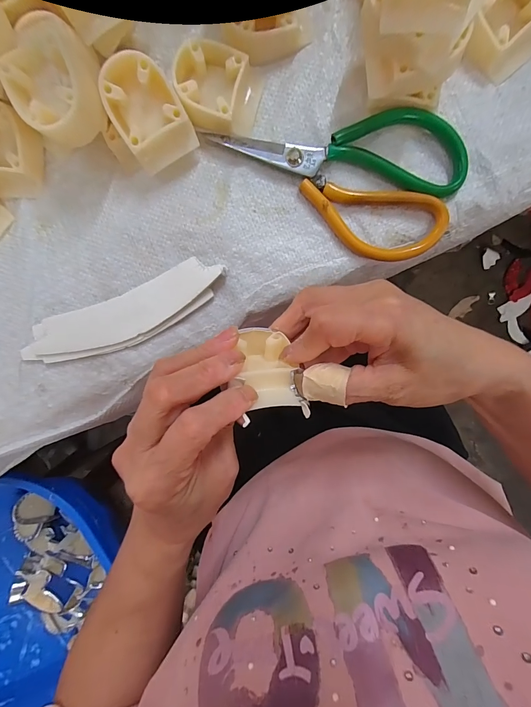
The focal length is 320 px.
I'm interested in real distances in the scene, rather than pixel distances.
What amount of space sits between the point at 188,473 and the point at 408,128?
0.279 m

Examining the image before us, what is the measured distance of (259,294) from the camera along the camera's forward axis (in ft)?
0.835

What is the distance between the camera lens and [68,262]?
0.852ft

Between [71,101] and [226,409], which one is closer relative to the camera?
[226,409]

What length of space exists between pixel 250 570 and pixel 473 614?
0.408 ft

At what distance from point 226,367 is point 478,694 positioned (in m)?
0.175

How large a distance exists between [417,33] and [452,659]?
1.055ft

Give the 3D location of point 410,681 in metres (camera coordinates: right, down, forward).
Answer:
(0.064, 0.145, 0.143)

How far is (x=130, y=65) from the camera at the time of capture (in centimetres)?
20.8

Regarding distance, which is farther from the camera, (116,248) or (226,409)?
(116,248)

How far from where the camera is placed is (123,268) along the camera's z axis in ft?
0.847

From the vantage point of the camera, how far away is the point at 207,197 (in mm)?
251

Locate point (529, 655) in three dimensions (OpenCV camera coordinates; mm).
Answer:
(109, 125, 133)

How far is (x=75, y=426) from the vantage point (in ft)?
0.931

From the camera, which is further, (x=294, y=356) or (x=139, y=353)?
(x=139, y=353)

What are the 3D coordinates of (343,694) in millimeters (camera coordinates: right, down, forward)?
(35, 152, 144)

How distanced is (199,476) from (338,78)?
291 mm

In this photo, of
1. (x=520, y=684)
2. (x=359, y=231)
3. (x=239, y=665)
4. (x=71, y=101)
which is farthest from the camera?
(x=359, y=231)

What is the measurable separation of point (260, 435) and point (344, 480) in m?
0.141

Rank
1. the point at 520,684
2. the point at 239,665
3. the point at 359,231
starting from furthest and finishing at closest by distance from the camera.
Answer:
the point at 359,231, the point at 239,665, the point at 520,684

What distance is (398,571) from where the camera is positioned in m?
0.173

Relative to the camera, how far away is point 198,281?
0.244m

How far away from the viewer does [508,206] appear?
25.1 cm
